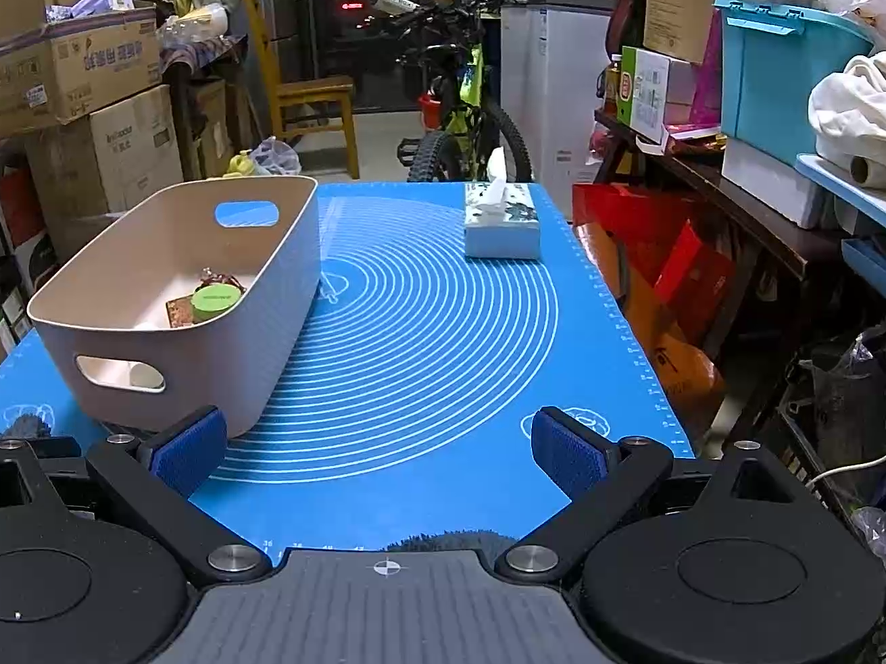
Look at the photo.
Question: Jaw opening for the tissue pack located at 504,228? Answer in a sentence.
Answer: Width-wise, the tissue pack located at 504,228 comes in at 0.088m.

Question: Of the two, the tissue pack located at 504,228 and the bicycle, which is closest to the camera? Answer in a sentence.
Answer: When the tissue pack located at 504,228 and the bicycle are compared by distance to the camera, the closer is the tissue pack.

